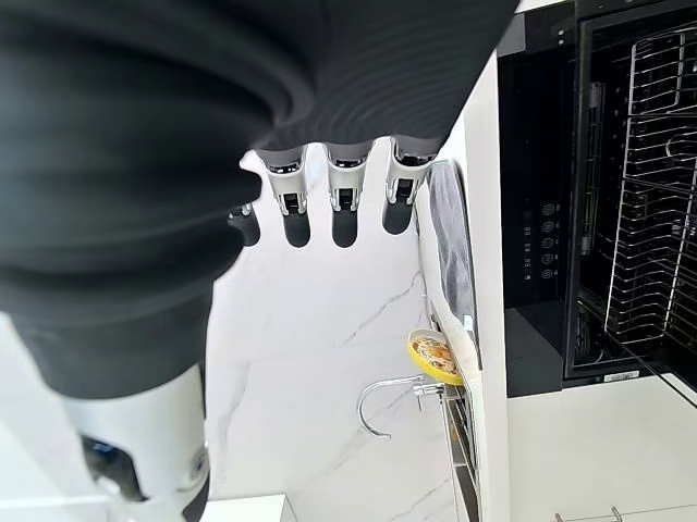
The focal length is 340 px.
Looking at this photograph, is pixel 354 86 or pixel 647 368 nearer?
pixel 354 86

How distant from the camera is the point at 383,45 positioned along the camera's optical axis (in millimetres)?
69

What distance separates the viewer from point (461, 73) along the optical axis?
0.258 ft

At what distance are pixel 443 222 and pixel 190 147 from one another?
0.490 meters

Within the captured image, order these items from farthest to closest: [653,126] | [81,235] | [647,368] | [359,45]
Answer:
[647,368]
[653,126]
[359,45]
[81,235]

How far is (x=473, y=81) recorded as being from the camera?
0.274 feet

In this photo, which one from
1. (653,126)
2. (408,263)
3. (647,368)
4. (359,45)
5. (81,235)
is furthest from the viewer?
(408,263)

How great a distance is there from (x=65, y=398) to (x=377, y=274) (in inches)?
39.20

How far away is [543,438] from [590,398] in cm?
11.9

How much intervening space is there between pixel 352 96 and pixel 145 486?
0.091 m

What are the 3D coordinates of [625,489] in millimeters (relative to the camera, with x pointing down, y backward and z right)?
(430, -685, 594)

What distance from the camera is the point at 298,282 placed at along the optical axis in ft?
3.358

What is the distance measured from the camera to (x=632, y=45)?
37.2 centimetres

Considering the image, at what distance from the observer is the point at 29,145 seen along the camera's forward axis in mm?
41

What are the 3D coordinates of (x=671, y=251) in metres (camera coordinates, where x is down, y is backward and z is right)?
(-0.036, -0.479, 0.477)

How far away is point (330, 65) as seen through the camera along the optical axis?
7.1 centimetres

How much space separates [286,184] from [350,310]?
914mm

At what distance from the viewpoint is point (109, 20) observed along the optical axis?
41 mm

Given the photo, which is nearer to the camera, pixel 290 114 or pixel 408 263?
pixel 290 114

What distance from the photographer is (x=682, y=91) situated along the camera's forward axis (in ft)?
1.279

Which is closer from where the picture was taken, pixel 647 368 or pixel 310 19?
pixel 310 19

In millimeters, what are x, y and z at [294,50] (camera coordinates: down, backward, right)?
(-41, -62, -7)

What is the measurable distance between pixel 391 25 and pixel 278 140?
0.132 ft
